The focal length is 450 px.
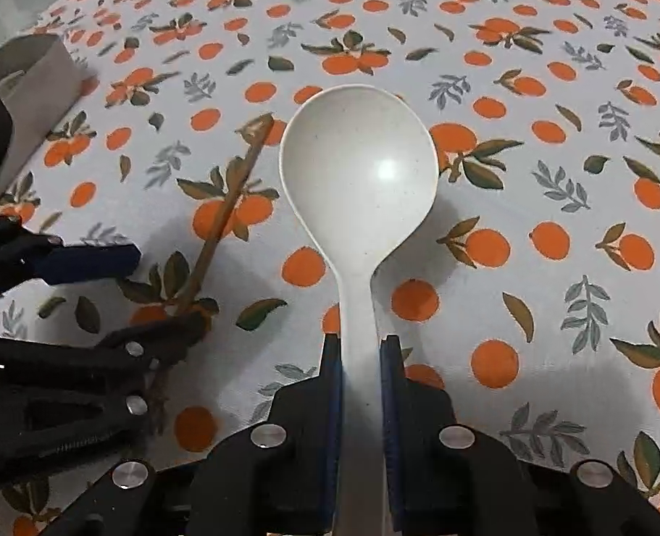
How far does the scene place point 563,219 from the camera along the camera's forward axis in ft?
0.676

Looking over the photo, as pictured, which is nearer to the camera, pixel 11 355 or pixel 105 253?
pixel 11 355

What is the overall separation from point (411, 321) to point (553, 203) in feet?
0.331

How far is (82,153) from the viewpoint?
28.1 centimetres

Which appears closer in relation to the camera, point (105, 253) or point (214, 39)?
point (105, 253)

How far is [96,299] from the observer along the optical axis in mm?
221

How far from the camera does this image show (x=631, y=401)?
0.521 feet

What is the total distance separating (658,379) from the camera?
0.526ft

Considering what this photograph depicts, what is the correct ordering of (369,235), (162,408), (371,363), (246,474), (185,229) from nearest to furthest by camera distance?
(246,474) < (371,363) < (369,235) < (162,408) < (185,229)

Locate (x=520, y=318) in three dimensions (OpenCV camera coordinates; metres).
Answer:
(0.085, 0.023, 0.186)

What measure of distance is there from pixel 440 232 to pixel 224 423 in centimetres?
13.4

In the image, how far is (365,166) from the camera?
14.4 centimetres

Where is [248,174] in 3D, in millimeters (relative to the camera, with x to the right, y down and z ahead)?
(-47, -52, 246)

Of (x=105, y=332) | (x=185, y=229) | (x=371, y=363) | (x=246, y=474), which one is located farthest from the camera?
(x=185, y=229)

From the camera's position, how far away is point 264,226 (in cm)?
22.7

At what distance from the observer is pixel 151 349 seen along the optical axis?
16.3 cm

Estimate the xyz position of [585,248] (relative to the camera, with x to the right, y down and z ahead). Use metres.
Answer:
(0.127, -0.009, 0.197)

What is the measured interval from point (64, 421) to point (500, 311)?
0.582ft

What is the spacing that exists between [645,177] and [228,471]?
26.0cm

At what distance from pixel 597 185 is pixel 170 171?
0.250 metres

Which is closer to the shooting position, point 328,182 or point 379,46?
point 328,182

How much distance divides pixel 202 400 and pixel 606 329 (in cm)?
18.7

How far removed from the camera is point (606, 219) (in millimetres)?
202
